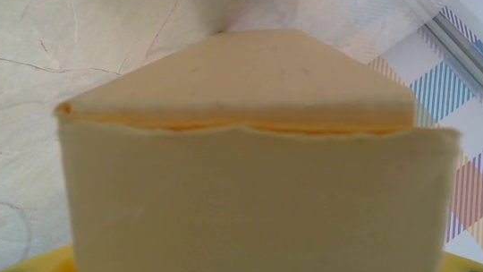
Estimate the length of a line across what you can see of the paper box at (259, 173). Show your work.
True size ≈ 5.3 cm
Opposite edges: (64, 173), (453, 173)
Size in the image = 453 - 64 = 389 px
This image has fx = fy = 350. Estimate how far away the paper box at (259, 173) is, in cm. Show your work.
Distance from the camera = focal length × true size / size in the image = 350 × 5.3 / 389 = 4.8 cm
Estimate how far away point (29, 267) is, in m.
0.063
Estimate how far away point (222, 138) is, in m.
0.046
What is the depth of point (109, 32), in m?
0.126
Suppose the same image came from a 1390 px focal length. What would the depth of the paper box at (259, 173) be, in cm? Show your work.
Distance from the camera = focal length × true size / size in the image = 1390 × 5.3 / 389 = 18.9 cm
